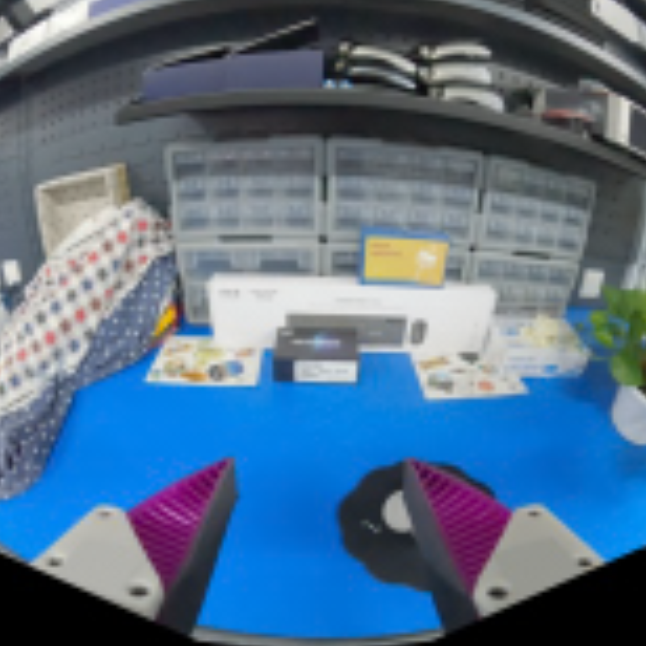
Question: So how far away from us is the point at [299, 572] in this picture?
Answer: Seen from the camera, the point at [299, 572] lies at a depth of 34.0cm.

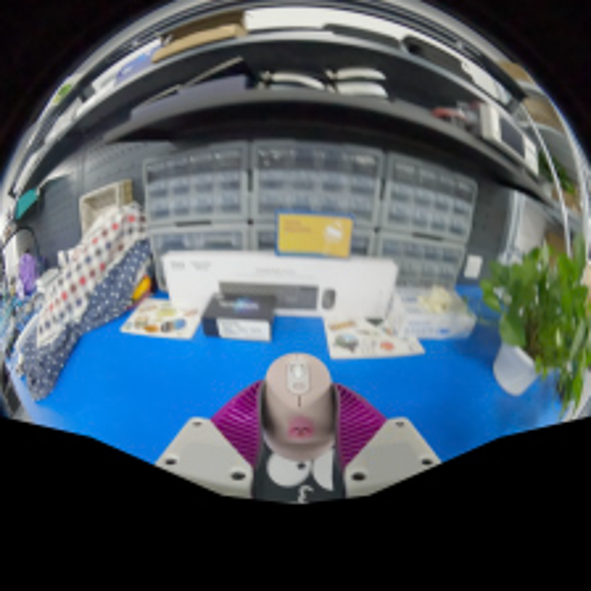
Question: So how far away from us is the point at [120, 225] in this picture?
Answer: Seen from the camera, the point at [120, 225] lies at a depth of 46.9cm.

